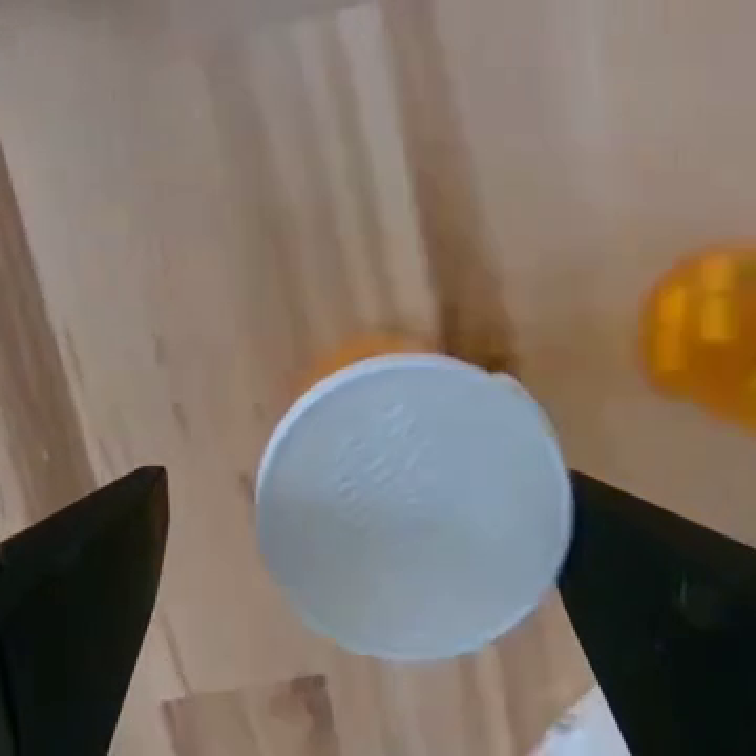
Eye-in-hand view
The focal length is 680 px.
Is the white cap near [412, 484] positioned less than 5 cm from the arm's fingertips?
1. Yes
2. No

1.

